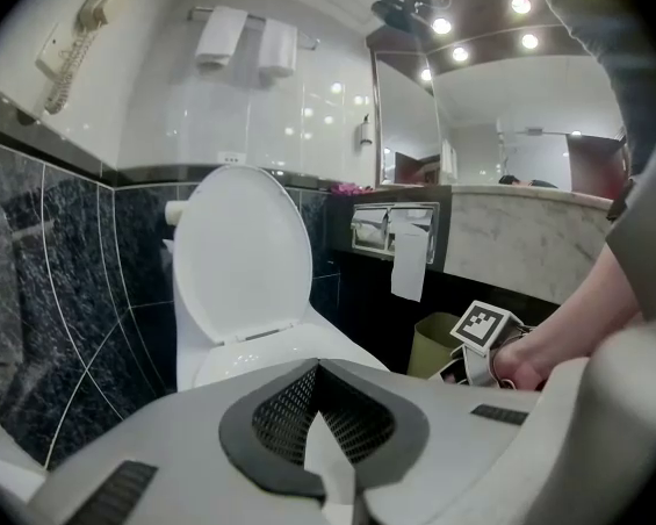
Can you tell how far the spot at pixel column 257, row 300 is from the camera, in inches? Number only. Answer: 16.7
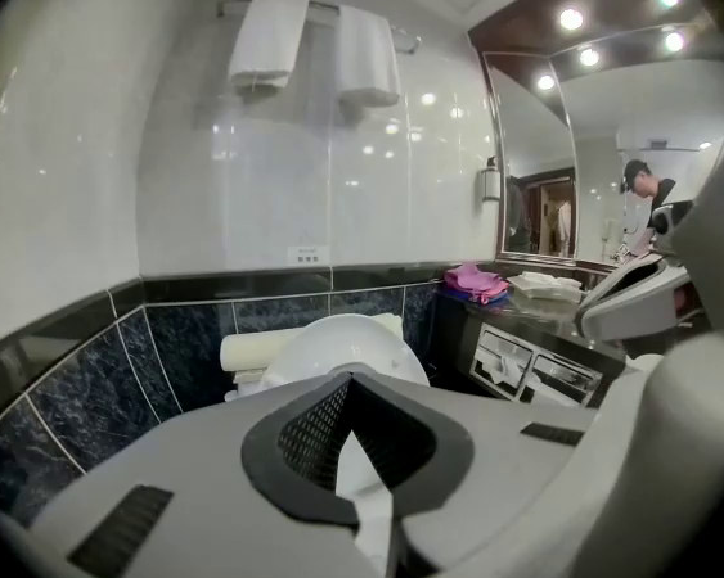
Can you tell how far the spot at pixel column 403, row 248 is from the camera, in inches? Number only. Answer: 21.2
